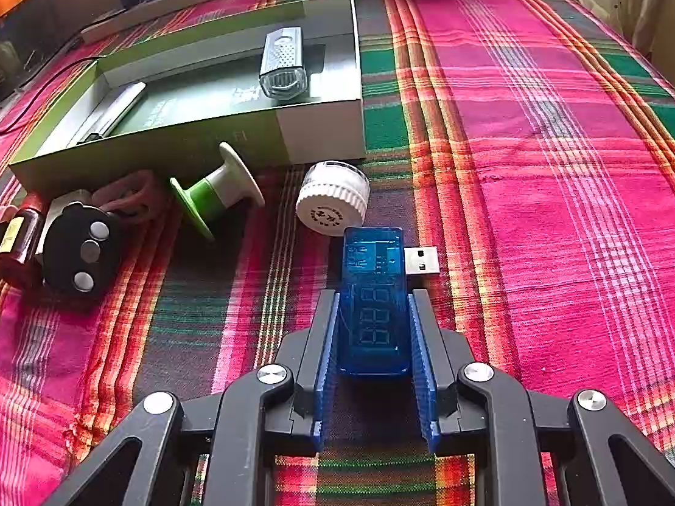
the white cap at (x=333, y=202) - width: 1.0 in
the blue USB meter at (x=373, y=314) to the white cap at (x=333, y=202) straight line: 1.8 in
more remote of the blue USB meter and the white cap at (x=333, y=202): the white cap
